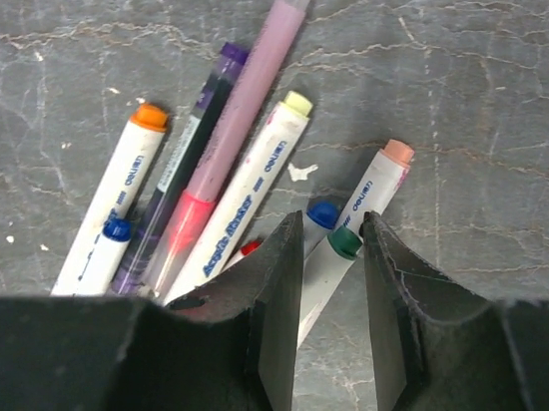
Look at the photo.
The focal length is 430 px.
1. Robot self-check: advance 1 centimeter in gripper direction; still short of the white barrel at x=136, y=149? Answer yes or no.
Yes.
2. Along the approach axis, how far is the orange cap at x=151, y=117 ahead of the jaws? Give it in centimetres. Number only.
3.0
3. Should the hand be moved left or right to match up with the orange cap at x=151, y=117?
left
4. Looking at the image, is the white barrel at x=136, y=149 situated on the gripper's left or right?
left
